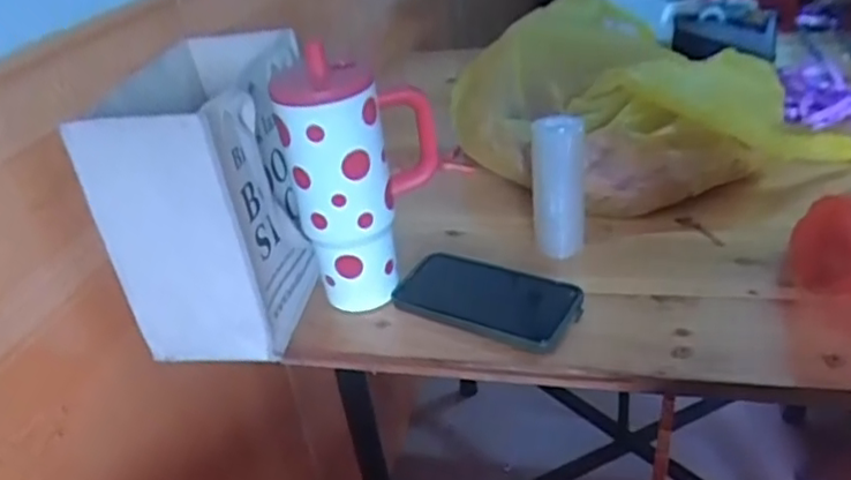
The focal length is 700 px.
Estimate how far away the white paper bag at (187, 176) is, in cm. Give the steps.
Edge pixels: (193, 37), (191, 360)
Real size ≈ 28.8 cm
Size in pixels = √((193 - 191)² + (360 - 37)²) = 323 px
Distance = focal length · real size / size in pixels = 700 · 28.8 / 323 = 62.4 cm
